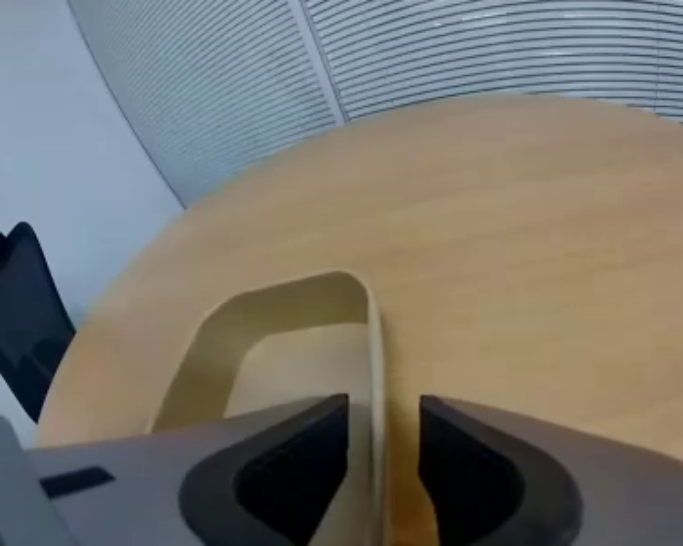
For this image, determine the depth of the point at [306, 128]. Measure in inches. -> 34.6
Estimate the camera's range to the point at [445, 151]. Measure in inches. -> 13.0
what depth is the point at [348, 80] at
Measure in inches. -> 27.8
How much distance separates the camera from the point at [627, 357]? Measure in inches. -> 3.6
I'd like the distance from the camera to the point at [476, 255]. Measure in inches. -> 7.2
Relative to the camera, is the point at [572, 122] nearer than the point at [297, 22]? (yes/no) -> Yes.
